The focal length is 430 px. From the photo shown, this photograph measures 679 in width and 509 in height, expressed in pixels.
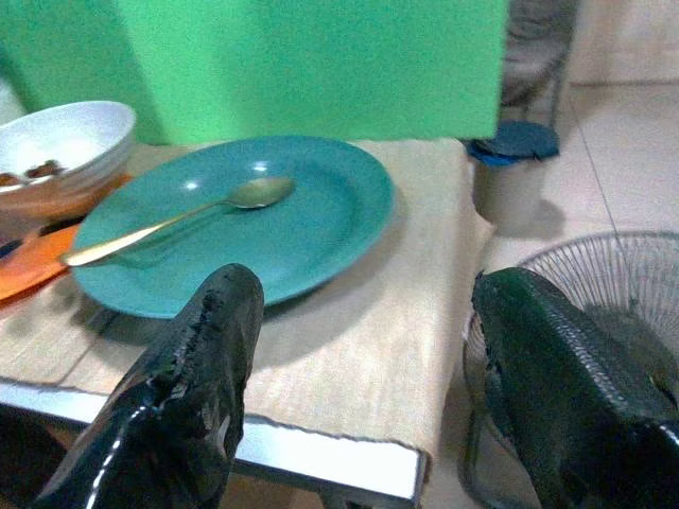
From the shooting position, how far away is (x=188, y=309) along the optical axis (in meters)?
0.077

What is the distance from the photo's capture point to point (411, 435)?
0.660 feet

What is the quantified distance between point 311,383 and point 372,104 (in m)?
0.287

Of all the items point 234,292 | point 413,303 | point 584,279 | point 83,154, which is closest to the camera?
point 234,292

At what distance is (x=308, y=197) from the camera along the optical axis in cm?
35.4

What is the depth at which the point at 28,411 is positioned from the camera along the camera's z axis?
24.5cm

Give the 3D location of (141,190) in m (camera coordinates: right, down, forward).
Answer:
(-0.163, -0.050, 0.355)

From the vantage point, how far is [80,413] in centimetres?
23.7

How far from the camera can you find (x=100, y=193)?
0.367 m

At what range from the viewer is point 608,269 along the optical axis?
0.593 meters

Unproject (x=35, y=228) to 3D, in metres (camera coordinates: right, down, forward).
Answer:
(-0.263, -0.019, 0.372)

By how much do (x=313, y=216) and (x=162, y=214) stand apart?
0.403 ft

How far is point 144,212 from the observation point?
342mm

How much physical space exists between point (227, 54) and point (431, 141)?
217 millimetres

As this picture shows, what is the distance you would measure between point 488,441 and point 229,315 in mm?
906

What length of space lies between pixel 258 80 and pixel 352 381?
32.4 cm

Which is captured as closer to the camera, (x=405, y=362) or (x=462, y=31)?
(x=405, y=362)

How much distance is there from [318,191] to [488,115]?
181 millimetres

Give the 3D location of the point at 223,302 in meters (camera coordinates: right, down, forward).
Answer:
(-0.022, 0.010, 0.080)

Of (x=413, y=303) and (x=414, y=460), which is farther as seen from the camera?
(x=413, y=303)

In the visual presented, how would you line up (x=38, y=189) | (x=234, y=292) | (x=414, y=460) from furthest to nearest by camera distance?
(x=38, y=189), (x=414, y=460), (x=234, y=292)

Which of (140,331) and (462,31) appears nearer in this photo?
(140,331)

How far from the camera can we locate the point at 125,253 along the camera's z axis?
1.005 ft
